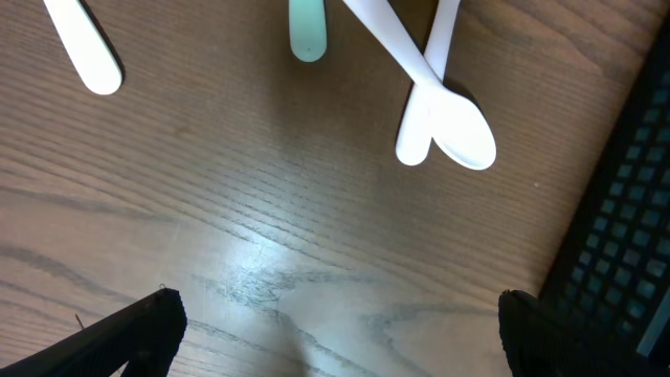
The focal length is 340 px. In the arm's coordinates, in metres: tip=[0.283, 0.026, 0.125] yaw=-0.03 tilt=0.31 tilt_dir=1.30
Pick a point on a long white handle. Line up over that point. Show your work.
Long white handle: pixel (87, 48)
Where the gripper would land: (319, 207)
Offset right in the image ≈ -0.139 m
Offset up in the image ≈ 0.098 m
Image right, in the arm's axes = (cos(yaw), sin(yaw)) = (cos(-0.03), sin(-0.03)) = (1.000, -0.030)
Image up, in the arm's axes = (-sin(yaw), cos(yaw)) = (0.030, 1.000)
Move = offset right × image right + offset up × image up = -0.139 × (1.000, -0.030) + 0.098 × (0.030, 1.000) = (-0.136, 0.102) m
New position = tip + move = (0.283, 0.026) + (-0.136, 0.102) = (0.147, 0.128) m
Length of the move = √((-0.136)² + 0.102²) = 0.170 m
Lined up already (within 0.02 m)? 0.170 ≥ 0.02, so no
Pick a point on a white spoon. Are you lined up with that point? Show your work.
White spoon: pixel (462, 134)
Where the gripper would land: (319, 207)
Offset right in the image ≈ 0.091 m
Offset up in the image ≈ 0.051 m
Image right, in the arm's axes = (cos(yaw), sin(yaw)) = (cos(-0.03), sin(-0.03)) = (1.000, -0.030)
Image up, in the arm's axes = (-sin(yaw), cos(yaw)) = (0.030, 1.000)
Move = offset right × image right + offset up × image up = 0.091 × (1.000, -0.030) + 0.051 × (0.030, 1.000) = (0.093, 0.048) m
New position = tip + move = (0.283, 0.026) + (0.093, 0.048) = (0.376, 0.074) m
Length of the move = √(0.093² + 0.048²) = 0.105 m
Lined up (within 0.02 m)? 0.105 ≥ 0.02, so no
